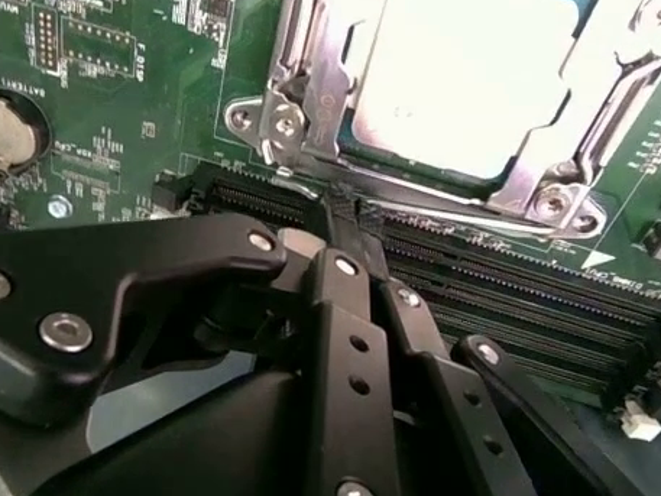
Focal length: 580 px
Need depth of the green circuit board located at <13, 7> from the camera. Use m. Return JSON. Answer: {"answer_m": 0.143}
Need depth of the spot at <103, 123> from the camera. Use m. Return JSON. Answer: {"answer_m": 0.158}
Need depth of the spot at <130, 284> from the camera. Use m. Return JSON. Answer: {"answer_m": 0.083}
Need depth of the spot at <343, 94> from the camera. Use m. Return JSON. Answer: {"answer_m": 0.136}
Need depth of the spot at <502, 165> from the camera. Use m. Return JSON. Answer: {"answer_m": 0.140}
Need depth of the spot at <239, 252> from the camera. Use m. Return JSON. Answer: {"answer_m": 0.104}
